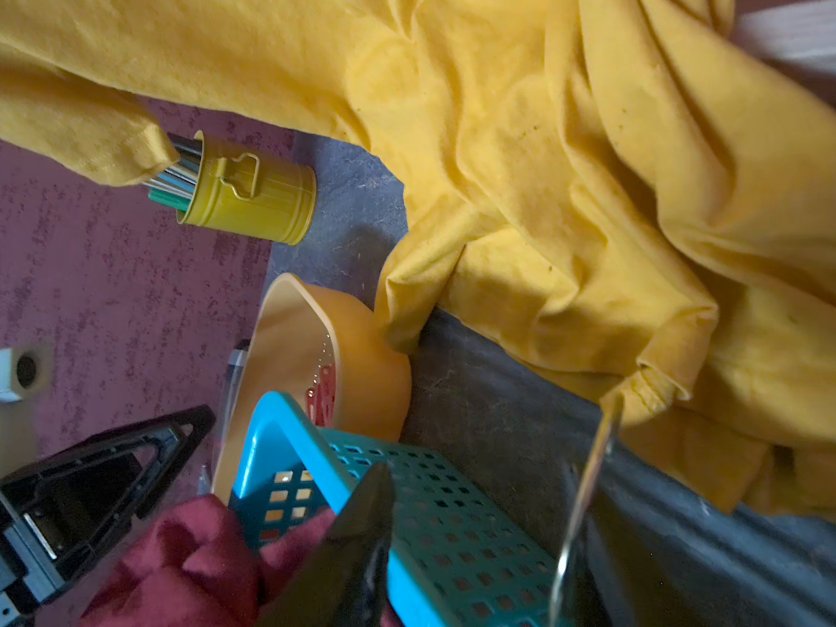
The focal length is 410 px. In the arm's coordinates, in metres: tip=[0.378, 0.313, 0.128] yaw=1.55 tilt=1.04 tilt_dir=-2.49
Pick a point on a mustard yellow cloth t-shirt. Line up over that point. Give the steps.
Mustard yellow cloth t-shirt: pixel (662, 226)
Spot straight below the gripper: (645, 448)
Error right in the image: about 0.022 m
Error up in the image: about 0.072 m
Image right, in the arm's axes = (cos(yaw), sin(yaw)) = (cos(1.55), sin(1.55)) = (0.021, 1.000)
Image up, in the arm's axes = (-sin(yaw), cos(yaw)) = (-1.000, 0.021)
Move = error right * image right + error up * image up = 0.022 * (0.021, 1.000) + 0.072 * (-1.000, 0.021) = (-0.072, 0.024) m
Goal = tip + move = (0.378, 0.313) + (-0.072, 0.024) = (0.306, 0.337) m
Length of the move = sqrt((-0.072)^2 + 0.024^2) = 0.076 m
Lined up before moving (within 0.02 m)? 0.076 >= 0.02, so no
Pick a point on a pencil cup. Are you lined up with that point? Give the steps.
Pencil cup: pixel (253, 198)
Spot straight below the gripper: (645, 448)
Error right in the image: about -0.365 m
Error up in the image: about 0.188 m
Image right, in the arm's axes = (cos(yaw), sin(yaw)) = (cos(1.55), sin(1.55)) = (0.021, 1.000)
Image up, in the arm's axes = (-sin(yaw), cos(yaw)) = (-1.000, 0.021)
Move = error right * image right + error up * image up = -0.365 * (0.021, 1.000) + 0.188 * (-1.000, 0.021) = (-0.196, -0.361) m
Goal = tip + move = (0.378, 0.313) + (-0.196, -0.361) = (0.182, -0.048) m
Length of the move = sqrt((-0.196)^2 + (-0.361)^2) = 0.411 m
Lined up (within 0.02 m)? 0.411 >= 0.02, so no
